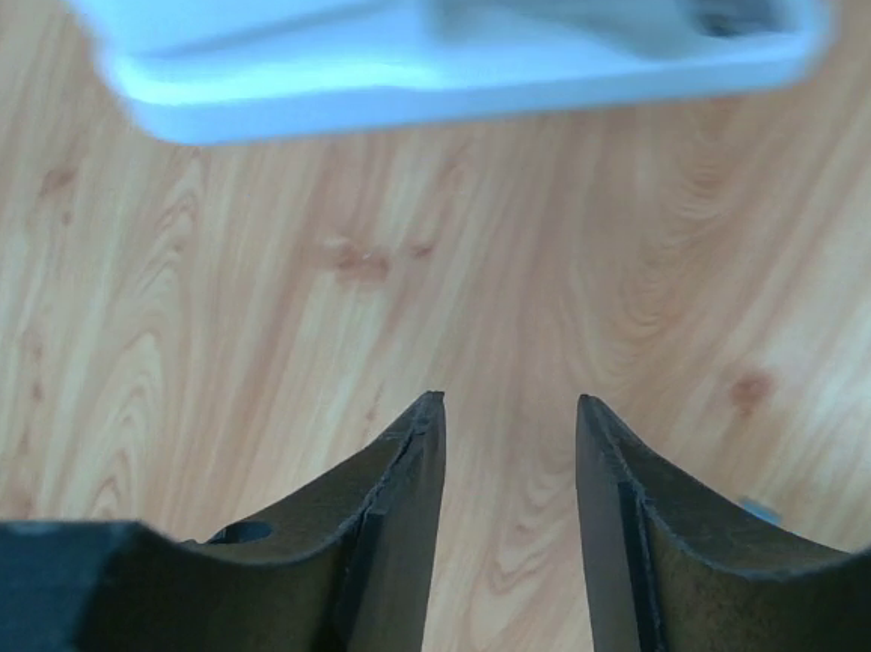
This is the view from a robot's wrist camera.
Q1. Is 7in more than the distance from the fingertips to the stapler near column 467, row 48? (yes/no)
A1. yes

